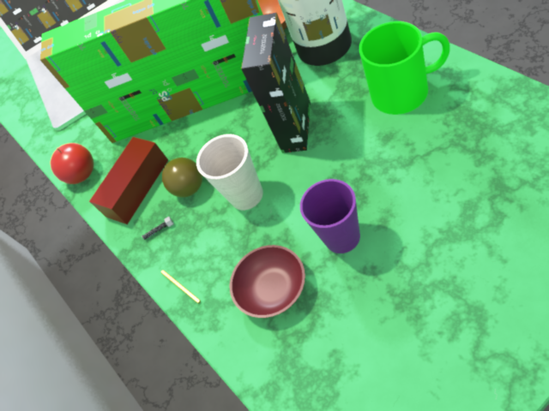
Distance (the bowl seen at (267,281), the block seen at (129,180)) (m) = 0.259
distance the cup seen at (224,162) to the mug seen at (404,76) (m) = 0.259
shallower of the bowl seen at (267,281) and the point at (15,185) = bowl seen at (267,281)
the block seen at (129,180) distance to camera (m) = 0.830
